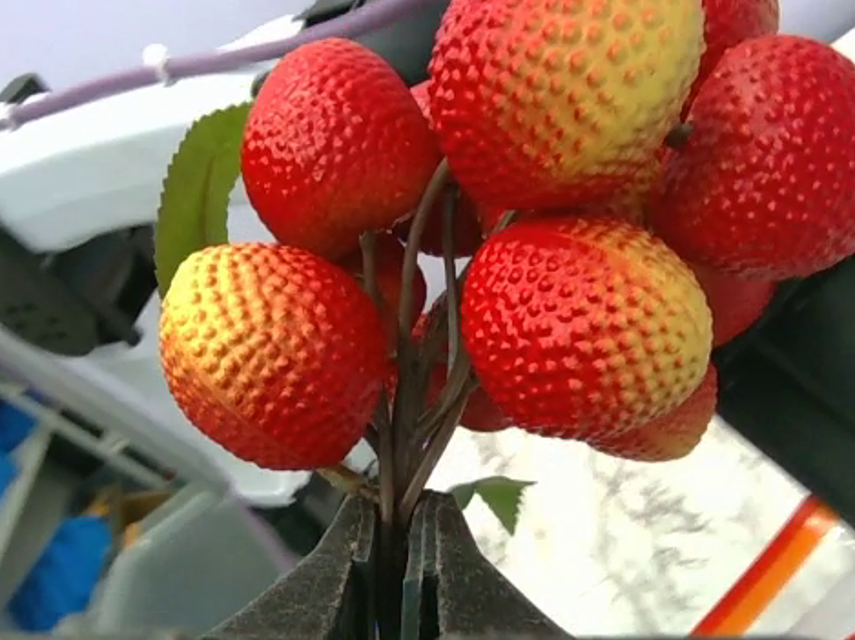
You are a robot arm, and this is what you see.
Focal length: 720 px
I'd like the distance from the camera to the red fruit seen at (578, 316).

approx. 0.100 m

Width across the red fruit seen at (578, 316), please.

approx. 0.037 m

